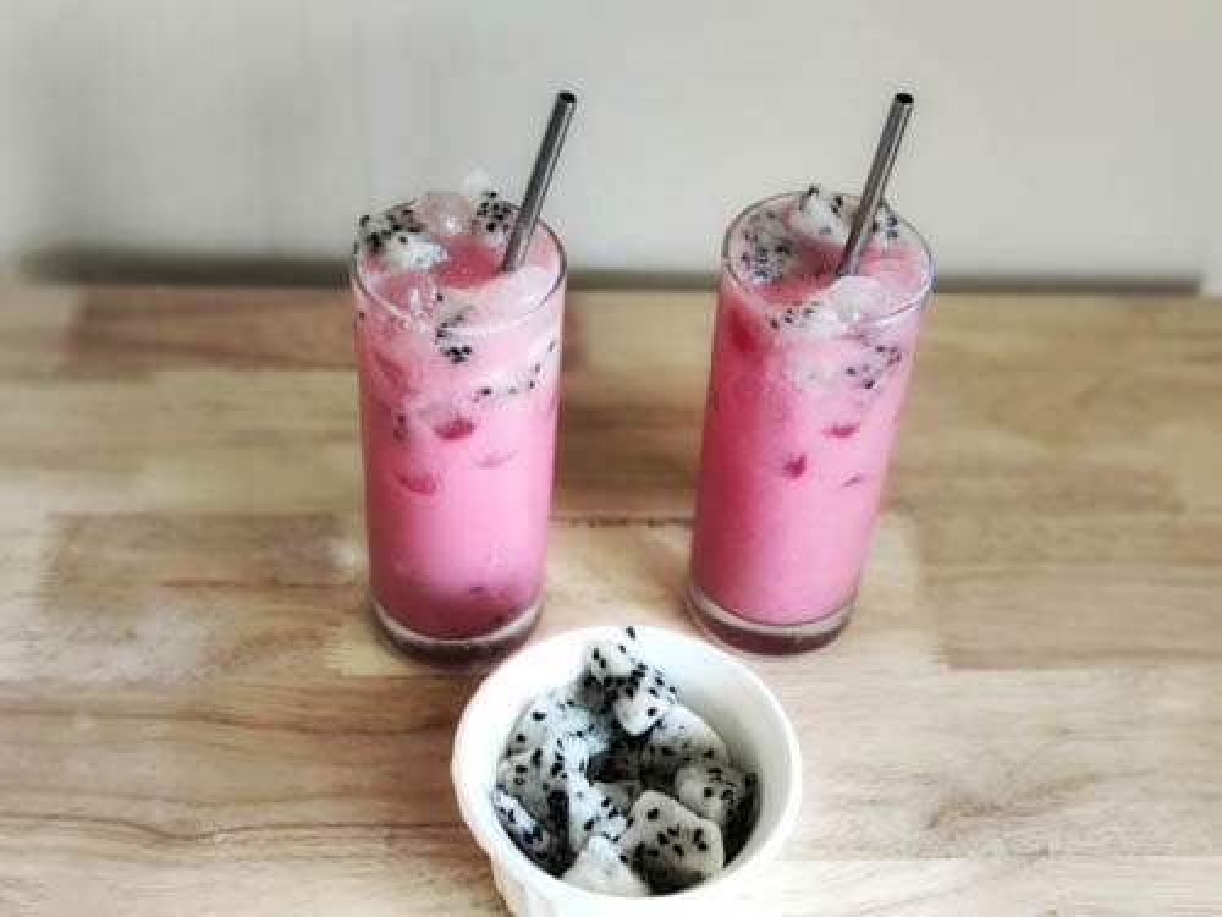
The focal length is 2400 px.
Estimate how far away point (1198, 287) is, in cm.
98.5
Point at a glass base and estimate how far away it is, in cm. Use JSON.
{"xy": [463, 644], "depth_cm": 81.1}
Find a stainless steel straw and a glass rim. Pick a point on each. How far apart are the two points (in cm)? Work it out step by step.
Stainless steel straw: at (876, 182), depth ≈ 73.1 cm
Glass rim: at (861, 321), depth ≈ 73.3 cm
Gap across the image ≈ 4.3 cm
Depth gap = 73.3 − 73.1 = 0.2 cm
Straight-line distance = √(gap across the image² + depth gap²) = √(4.3² + 0.2²) = 4.3 cm
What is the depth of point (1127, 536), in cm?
86.9
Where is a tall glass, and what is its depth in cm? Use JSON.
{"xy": [795, 438], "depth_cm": 76.7}
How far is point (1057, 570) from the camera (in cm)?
85.5
